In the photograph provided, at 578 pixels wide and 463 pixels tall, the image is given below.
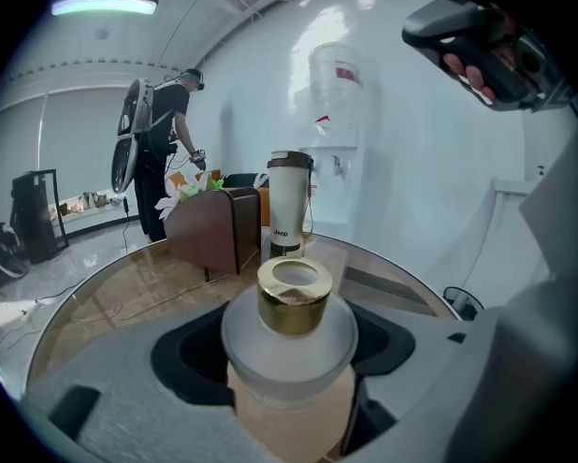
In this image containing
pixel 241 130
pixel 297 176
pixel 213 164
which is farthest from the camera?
pixel 213 164

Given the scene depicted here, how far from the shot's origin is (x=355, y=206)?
20.77 inches

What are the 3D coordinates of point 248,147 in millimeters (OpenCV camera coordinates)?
(-365, -765, 1137)

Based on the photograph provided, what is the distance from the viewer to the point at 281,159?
228 mm

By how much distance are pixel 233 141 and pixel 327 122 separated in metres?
1.136

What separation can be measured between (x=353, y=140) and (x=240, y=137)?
3.749 feet

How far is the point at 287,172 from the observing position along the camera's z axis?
0.234m

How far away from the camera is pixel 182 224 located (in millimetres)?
200

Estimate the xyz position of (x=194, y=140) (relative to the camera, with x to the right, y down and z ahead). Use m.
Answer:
(-1.415, -1.373, 1.656)

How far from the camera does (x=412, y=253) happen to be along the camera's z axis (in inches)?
25.84

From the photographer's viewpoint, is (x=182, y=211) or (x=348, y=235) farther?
(x=348, y=235)

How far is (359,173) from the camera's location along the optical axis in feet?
1.574

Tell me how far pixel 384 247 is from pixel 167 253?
38.81 inches

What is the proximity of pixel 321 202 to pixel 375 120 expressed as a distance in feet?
1.954

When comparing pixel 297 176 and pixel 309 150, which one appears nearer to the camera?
pixel 297 176

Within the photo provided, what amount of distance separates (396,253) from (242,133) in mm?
1559

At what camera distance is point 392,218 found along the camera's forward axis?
68.9 cm

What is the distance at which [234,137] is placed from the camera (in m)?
1.202

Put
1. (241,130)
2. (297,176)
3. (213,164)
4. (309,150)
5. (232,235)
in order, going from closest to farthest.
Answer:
(232,235) → (297,176) → (309,150) → (241,130) → (213,164)

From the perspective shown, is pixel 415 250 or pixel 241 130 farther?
pixel 241 130

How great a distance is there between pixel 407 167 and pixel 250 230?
33.10 inches

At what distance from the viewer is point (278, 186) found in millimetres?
248

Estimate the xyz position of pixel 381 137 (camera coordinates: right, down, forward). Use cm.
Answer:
(50.2, -51.7, 60.5)
